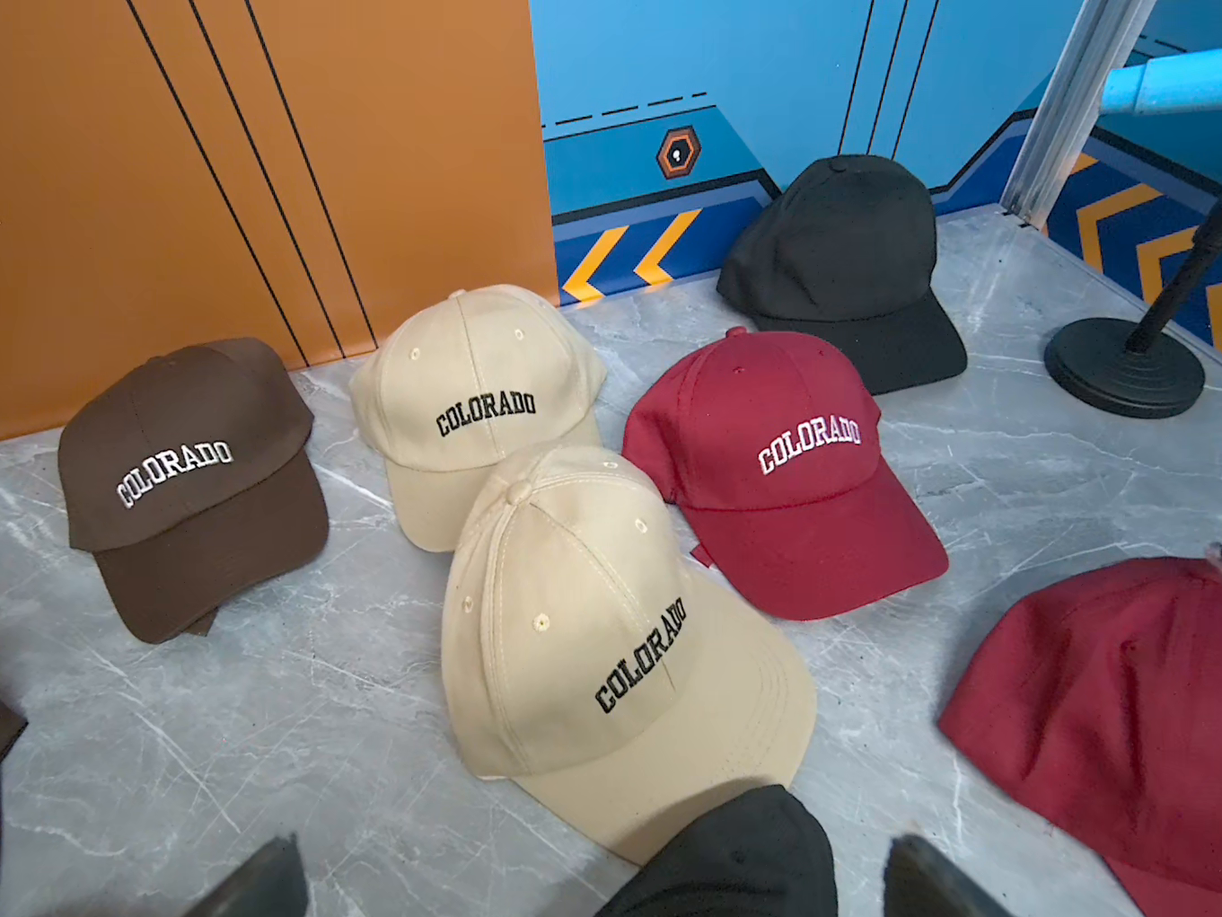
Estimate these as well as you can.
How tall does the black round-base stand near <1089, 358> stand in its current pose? 2.3cm
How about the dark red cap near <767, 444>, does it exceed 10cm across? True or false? true
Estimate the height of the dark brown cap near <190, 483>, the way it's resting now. 9.9cm
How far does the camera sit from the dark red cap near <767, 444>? 41.0cm
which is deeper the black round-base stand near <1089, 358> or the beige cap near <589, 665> the black round-base stand
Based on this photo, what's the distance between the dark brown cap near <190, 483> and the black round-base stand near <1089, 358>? 73.4cm
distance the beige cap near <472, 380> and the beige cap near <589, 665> 23.6cm
